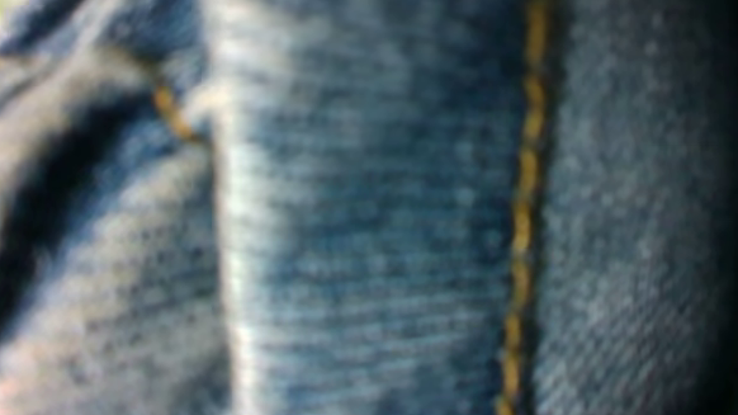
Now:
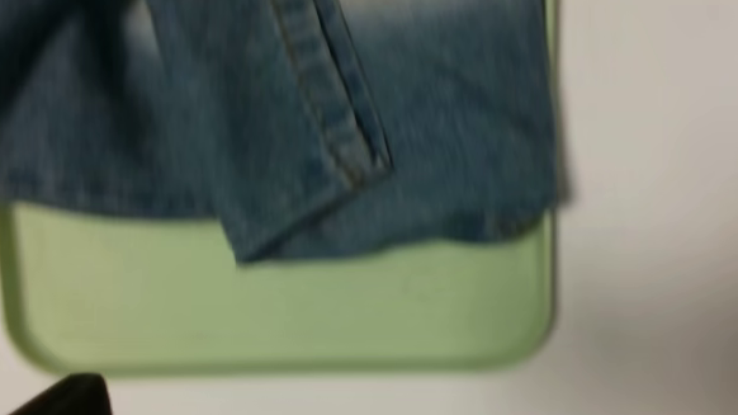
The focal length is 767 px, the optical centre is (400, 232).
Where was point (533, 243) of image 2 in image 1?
out of view
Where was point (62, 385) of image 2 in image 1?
on the gripper
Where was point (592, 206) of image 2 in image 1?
out of view
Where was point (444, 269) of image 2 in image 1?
out of view
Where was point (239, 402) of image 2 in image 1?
out of view
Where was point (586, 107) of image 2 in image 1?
out of view
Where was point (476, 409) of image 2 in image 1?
out of view
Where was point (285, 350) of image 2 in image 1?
out of view
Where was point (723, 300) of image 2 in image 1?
out of view
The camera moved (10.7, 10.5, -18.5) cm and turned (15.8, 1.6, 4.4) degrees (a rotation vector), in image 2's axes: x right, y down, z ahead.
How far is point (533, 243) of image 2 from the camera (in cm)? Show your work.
Match in image 1: out of view, so can't triangulate
Estimated depth: about 35.5 cm
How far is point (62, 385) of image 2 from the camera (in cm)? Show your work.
Match in image 1: it moves with the camera, so can't triangulate
Estimated depth: about 11.8 cm
